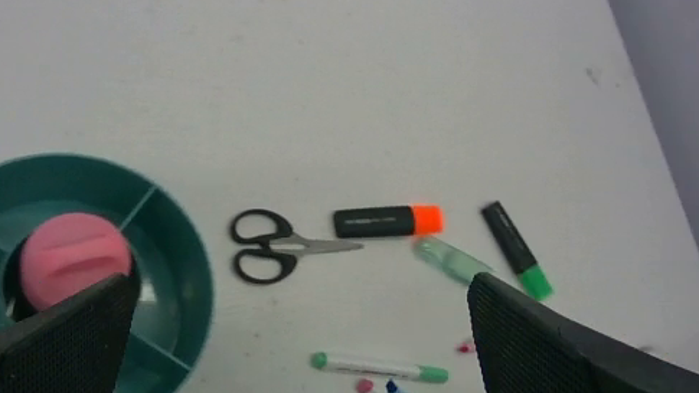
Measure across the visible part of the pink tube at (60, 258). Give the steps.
Physical size ≈ 5.8 cm
Edges: (4, 282), (123, 233)
Size in the image = sqrt((123 - 4)^2 + (282 - 233)^2) = 129 px
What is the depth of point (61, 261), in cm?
21.9
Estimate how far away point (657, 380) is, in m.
0.080
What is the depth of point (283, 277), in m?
0.433
